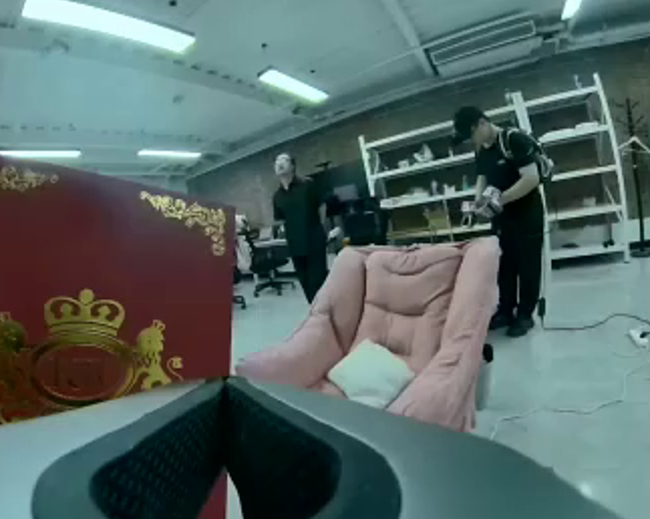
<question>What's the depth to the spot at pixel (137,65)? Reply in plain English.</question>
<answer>Estimated at 2.02 metres.</answer>
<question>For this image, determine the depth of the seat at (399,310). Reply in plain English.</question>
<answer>I'd say 1.10 metres.</answer>
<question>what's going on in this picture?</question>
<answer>a gripper is in front of a dark red box with gold designs in a big room, with a padded chair, two people and some white shelves behind it.</answer>
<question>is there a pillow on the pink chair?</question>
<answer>yes, there's a pale pillow sitting on it.</answer>
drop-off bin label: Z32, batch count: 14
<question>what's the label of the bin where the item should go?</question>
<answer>it should go to the bin labelled Z32.</answer>
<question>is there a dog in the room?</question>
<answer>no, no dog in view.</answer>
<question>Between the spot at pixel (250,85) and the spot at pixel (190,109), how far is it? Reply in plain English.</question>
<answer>I'd say 0.91 metres.</answer>
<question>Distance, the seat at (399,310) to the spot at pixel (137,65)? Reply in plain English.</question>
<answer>Best guess: 2.81 metres.</answer>
